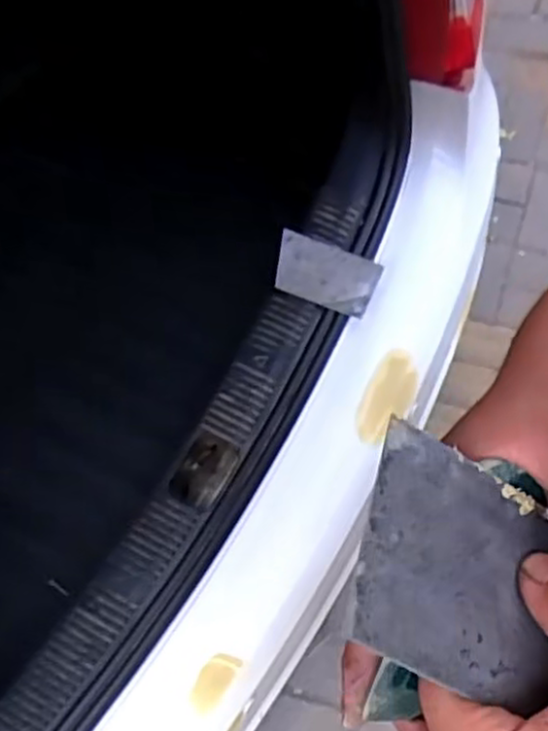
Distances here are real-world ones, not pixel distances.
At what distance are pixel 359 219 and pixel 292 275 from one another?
109mm

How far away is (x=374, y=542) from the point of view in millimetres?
233

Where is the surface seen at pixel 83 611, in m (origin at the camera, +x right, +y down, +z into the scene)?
(-0.201, 0.267, 0.834)

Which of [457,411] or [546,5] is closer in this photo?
[457,411]

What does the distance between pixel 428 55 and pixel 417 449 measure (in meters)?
0.98

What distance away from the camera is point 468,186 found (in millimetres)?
950

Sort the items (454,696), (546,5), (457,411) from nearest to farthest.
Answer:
(454,696)
(457,411)
(546,5)

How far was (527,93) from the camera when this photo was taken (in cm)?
165.4

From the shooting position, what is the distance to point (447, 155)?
94.2 centimetres

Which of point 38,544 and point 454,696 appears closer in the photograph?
point 454,696

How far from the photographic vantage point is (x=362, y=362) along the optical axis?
3.015 feet

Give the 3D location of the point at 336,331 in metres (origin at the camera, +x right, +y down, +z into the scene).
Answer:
(0.078, -0.039, 0.908)

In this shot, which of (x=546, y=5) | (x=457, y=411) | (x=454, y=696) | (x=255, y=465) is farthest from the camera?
(x=546, y=5)

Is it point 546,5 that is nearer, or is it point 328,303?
point 328,303

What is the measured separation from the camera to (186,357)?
3.461 feet

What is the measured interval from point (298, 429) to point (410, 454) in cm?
67.2

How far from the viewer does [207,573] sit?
2.774 ft

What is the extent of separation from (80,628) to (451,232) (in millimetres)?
638

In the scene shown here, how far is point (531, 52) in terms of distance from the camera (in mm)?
1723

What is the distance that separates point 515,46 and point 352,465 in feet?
4.15

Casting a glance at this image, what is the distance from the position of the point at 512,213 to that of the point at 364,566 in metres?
1.51

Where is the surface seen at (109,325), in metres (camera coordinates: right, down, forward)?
(-0.223, -0.052, 1.112)

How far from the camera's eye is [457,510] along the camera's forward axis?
0.25 metres
